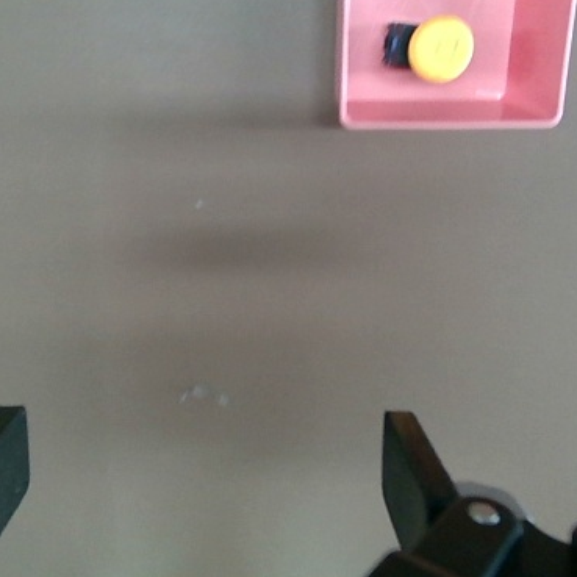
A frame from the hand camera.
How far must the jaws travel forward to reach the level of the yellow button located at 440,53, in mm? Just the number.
213
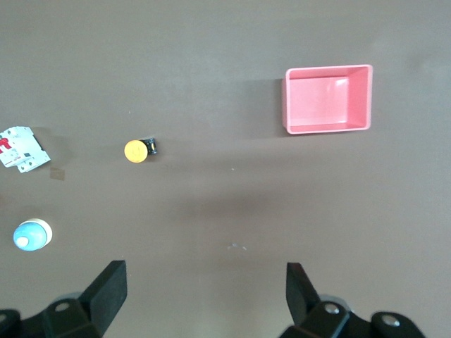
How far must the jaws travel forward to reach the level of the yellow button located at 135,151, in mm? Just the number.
308
